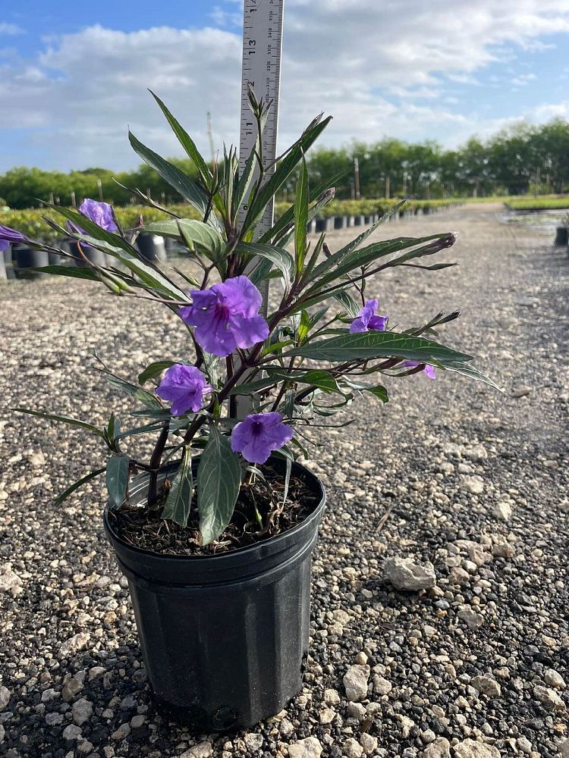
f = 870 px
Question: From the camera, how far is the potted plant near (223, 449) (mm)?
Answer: 609 mm

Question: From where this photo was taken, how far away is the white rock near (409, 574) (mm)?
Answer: 866 mm

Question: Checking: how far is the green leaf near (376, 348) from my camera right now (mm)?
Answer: 558 mm

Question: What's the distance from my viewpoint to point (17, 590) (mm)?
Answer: 879 mm

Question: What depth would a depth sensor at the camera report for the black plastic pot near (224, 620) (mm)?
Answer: 654 mm

